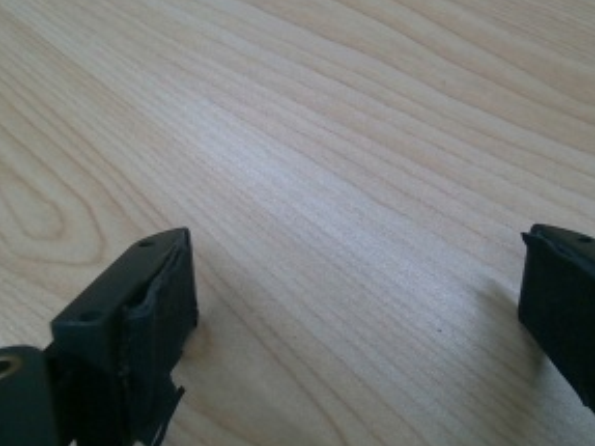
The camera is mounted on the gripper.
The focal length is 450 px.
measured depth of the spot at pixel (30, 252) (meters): 0.117
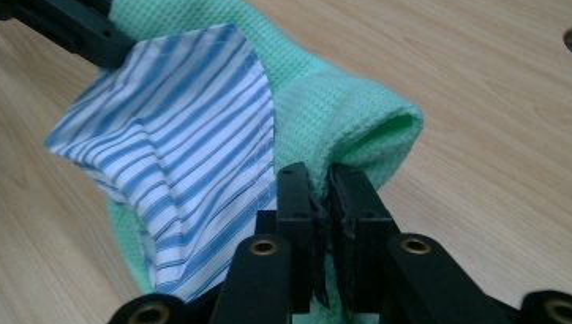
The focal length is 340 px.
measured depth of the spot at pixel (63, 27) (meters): 0.139
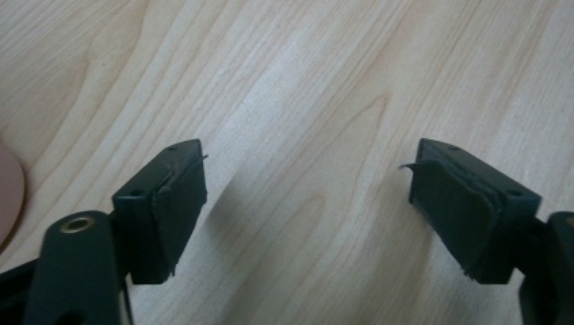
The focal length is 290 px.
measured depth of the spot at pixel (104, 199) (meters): 0.113
